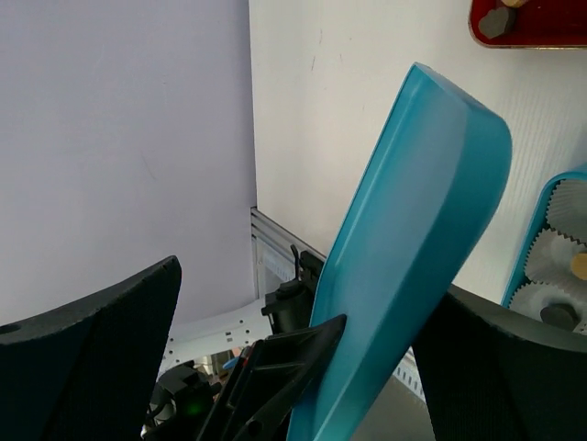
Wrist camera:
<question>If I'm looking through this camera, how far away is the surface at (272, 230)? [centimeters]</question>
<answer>~79.8 cm</answer>
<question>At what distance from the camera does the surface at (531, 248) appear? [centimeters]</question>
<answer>~32.3 cm</answer>
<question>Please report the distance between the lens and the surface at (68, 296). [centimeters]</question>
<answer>~69.4 cm</answer>
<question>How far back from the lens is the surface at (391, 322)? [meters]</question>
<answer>~0.100 m</answer>
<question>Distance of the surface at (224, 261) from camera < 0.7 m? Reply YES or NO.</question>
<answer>NO</answer>
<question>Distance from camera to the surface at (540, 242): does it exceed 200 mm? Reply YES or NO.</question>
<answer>YES</answer>
